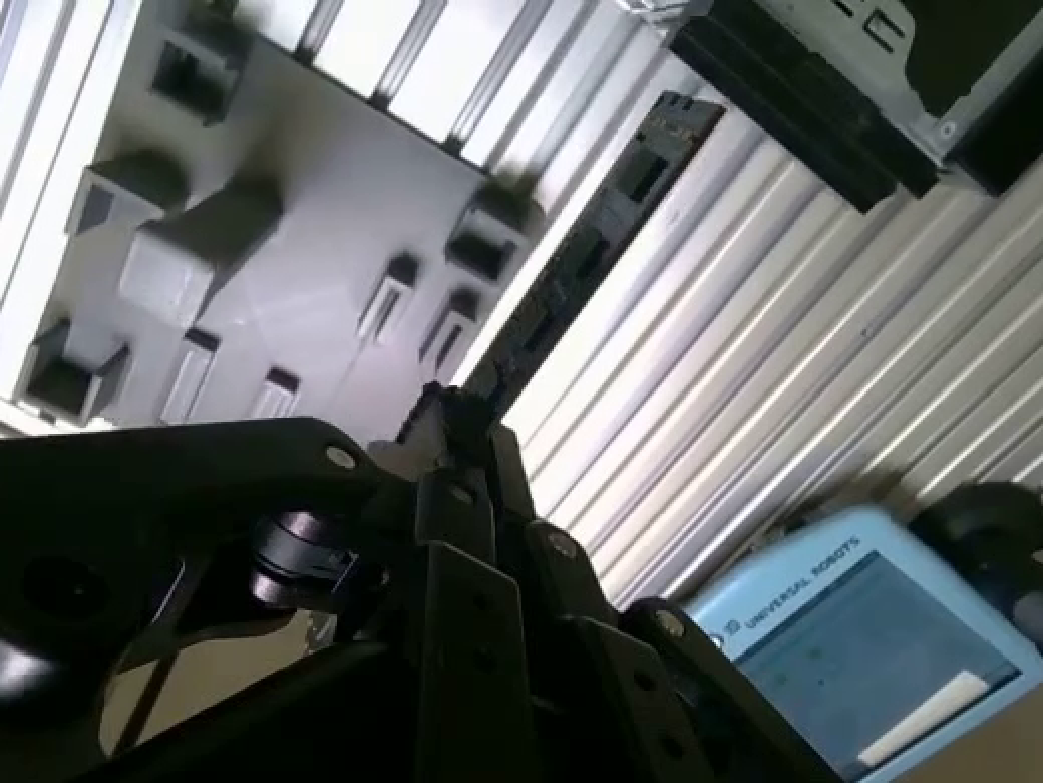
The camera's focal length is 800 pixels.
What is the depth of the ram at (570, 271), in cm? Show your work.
Actual size: about 6.4 cm
Edge pixels: (481, 395), (695, 101)
Apparent size = sqrt((695 - 481)^2 + (395 - 101)^2) = 364 px
Distance = focal length * actual size / apparent size = 800 * 6.4 / 364 = 14.1 cm
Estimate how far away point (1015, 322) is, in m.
0.422
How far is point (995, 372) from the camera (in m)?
0.436
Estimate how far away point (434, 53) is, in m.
0.361
